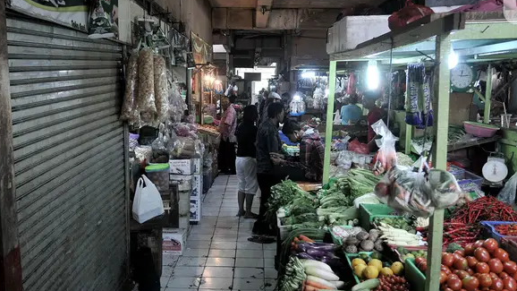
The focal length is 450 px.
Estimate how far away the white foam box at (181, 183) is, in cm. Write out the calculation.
Opposite edges: (169, 178), (192, 178)
Physical size: about 37.0 cm
Size in the image = 192 - 169 = 23 px
Distance from the camera = focal length * physical size / size in the image = 450 * 37.0 / 23 = 723.9 cm
